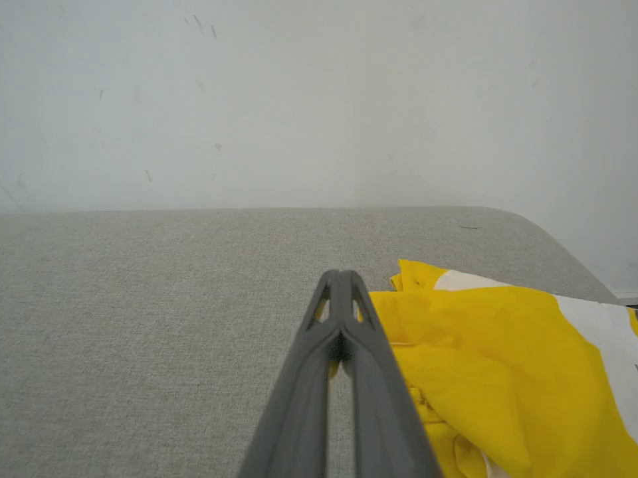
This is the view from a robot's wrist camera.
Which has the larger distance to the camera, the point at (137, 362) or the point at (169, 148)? the point at (169, 148)
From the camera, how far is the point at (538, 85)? 0.438 m
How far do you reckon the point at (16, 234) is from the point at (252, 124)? 0.320 m
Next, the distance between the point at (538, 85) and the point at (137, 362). 0.571 m
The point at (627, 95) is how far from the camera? 0.432 m
